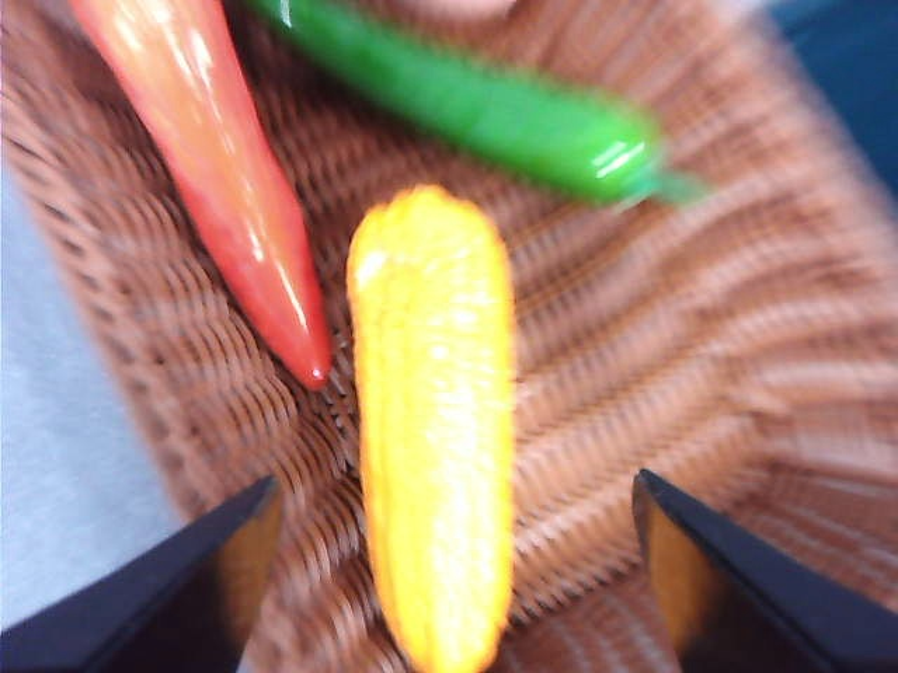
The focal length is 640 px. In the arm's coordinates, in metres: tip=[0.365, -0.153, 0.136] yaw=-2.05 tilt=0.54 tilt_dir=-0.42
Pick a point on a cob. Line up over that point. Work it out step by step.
Cob: pixel (449, 561)
Spot straight below the gripper: (470, 479)
Error right in the picture: about -0.006 m
Error up in the picture: about -0.021 m
Picture right, in the arm's axes = (cos(yaw), sin(yaw)) = (cos(-2.05), sin(-2.05)) = (-0.461, -0.887)
Picture up, in the arm's axes = (-sin(yaw), cos(yaw)) = (0.887, -0.461)
Move = error right * picture right + error up * picture up = -0.006 * (-0.461, -0.887) + (-0.021) * (0.887, -0.461) = (-0.016, 0.015) m
Goal = tip + move = (0.365, -0.153) + (-0.016, 0.015) = (0.349, -0.138) m
Distance to move = sqrt((-0.016)^2 + 0.015^2) = 0.022 m
Lined up already (within 0.02 m)? 0.022 >= 0.02, so no
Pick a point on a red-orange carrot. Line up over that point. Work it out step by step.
Red-orange carrot: pixel (211, 170)
Spot straight below the gripper: (470, 479)
Error right in the picture: about -0.078 m
Error up in the picture: about 0.091 m
Picture right, in the arm's axes = (cos(yaw), sin(yaw)) = (cos(-2.05), sin(-2.05)) = (-0.461, -0.887)
Picture up, in the arm's axes = (-sin(yaw), cos(yaw)) = (0.887, -0.461)
Move = error right * picture right + error up * picture up = -0.078 * (-0.461, -0.887) + 0.091 * (0.887, -0.461) = (0.117, 0.027) m
Goal = tip + move = (0.365, -0.153) + (0.117, 0.027) = (0.482, -0.126) m
Distance to move = sqrt(0.117^2 + 0.027^2) = 0.120 m
Lined up already (within 0.02 m)? 0.120 >= 0.02, so no
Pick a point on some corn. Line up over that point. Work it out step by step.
Corn: pixel (431, 422)
Spot straight below the gripper: (470, 479)
Error right in the picture: about -0.011 m
Error up in the picture: about 0.015 m
Picture right, in the arm's axes = (cos(yaw), sin(yaw)) = (cos(-2.05), sin(-2.05)) = (-0.461, -0.887)
Picture up, in the arm's axes = (-sin(yaw), cos(yaw)) = (0.887, -0.461)
Move = error right * picture right + error up * picture up = -0.011 * (-0.461, -0.887) + 0.015 * (0.887, -0.461) = (0.018, 0.003) m
Goal = tip + move = (0.365, -0.153) + (0.018, 0.003) = (0.383, -0.150) m
Distance to move = sqrt(0.018^2 + 0.003^2) = 0.018 m
Lined up already (within 0.02 m)? 0.018 < 0.02, so yes
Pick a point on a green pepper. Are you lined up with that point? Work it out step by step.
Green pepper: pixel (493, 111)
Spot straight below the gripper: (470, 479)
Error right in the picture: about 0.008 m
Error up in the picture: about 0.117 m
Picture right, in the arm's axes = (cos(yaw), sin(yaw)) = (cos(-2.05), sin(-2.05)) = (-0.461, -0.887)
Picture up, in the arm's axes = (-sin(yaw), cos(yaw)) = (0.887, -0.461)
Move = error right * picture right + error up * picture up = 0.008 * (-0.461, -0.887) + 0.117 * (0.887, -0.461) = (0.100, -0.061) m
Goal = tip + move = (0.365, -0.153) + (0.100, -0.061) = (0.465, -0.214) m
Distance to move = sqrt(0.100^2 + (-0.061)^2) = 0.117 m
Lined up (within 0.02 m)? 0.117 >= 0.02, so no
